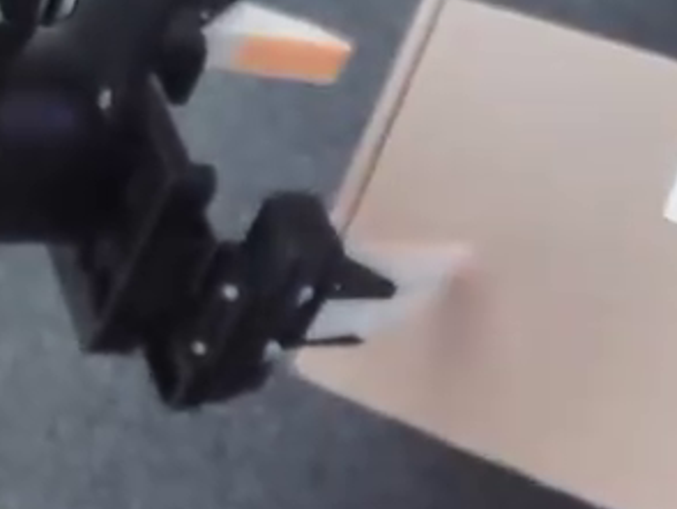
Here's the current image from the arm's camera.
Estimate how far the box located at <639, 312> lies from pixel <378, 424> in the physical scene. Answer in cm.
14.7 centimeters.
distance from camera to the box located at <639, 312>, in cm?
34.8 centimeters.
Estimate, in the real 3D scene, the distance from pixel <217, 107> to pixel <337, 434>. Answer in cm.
15.2 centimeters.
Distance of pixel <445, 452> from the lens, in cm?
45.5 centimeters.
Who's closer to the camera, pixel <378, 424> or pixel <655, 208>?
Pixel <655, 208>.
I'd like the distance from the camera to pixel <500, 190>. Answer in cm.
37.4 centimeters.
